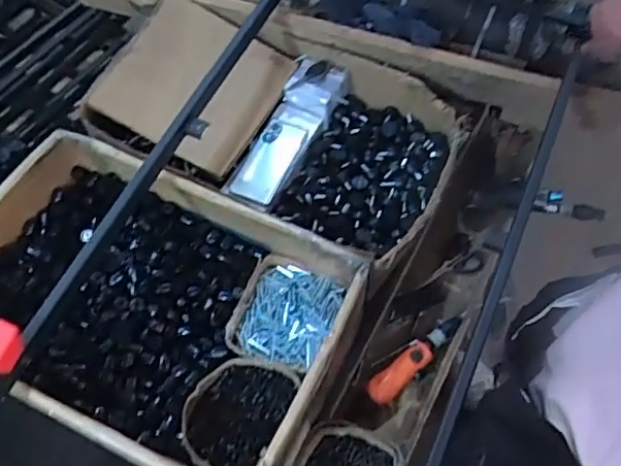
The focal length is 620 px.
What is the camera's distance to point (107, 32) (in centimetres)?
182.0

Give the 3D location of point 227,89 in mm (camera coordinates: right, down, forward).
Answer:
(-126, -218, 935)

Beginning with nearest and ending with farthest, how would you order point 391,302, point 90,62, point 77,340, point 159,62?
point 77,340 < point 391,302 < point 159,62 < point 90,62

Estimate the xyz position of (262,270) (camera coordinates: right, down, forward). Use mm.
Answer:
(-71, 56, 917)

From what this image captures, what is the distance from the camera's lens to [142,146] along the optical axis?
1013mm

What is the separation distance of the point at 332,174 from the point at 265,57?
0.24 metres

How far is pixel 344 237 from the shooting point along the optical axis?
961 mm

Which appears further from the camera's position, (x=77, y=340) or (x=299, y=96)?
(x=299, y=96)

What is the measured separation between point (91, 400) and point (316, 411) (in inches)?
12.27

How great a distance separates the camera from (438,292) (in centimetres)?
101.5

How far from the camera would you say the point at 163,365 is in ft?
2.92

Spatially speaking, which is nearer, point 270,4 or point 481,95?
point 270,4

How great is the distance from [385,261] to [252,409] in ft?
0.89

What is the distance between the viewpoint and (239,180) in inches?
38.14

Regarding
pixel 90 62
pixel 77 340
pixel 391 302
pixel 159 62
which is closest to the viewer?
pixel 77 340

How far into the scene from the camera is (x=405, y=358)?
3.032 ft

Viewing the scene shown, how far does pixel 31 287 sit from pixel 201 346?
0.26 meters

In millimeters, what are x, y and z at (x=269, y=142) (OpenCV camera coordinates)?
(-66, -146, 999)

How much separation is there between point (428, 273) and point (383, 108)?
0.939 feet

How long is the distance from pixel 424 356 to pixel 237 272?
0.31 metres

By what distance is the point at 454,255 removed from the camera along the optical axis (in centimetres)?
104.2

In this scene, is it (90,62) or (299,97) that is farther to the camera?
(90,62)

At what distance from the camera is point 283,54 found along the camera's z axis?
3.472 ft
